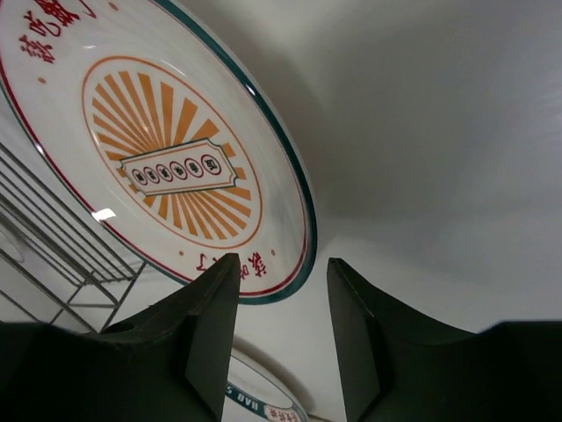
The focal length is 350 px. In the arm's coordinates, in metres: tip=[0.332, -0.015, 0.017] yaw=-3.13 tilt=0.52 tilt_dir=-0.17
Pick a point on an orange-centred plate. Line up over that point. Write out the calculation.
Orange-centred plate: at (167, 149)
Spot straight below the gripper: (300, 238)
Error right in the image ≈ -0.086 m
Error up in the image ≈ 0.016 m
Image right, in the arm's axes = (cos(yaw), sin(yaw)) = (cos(-3.13), sin(-3.13)) = (-1.000, -0.012)
Image up, in the arm's axes = (-sin(yaw), cos(yaw)) = (0.012, -1.000)
Move = error right * image right + error up * image up = -0.086 * (-1.000, -0.012) + 0.016 * (0.012, -1.000) = (0.086, -0.015) m
New position = tip + move = (0.332, -0.015) + (0.086, -0.015) = (0.418, -0.030) m
Distance to move = sqrt(0.086^2 + (-0.015)^2) = 0.087 m
Lined up before the move (within 0.02 m)? 0.087 >= 0.02, so no
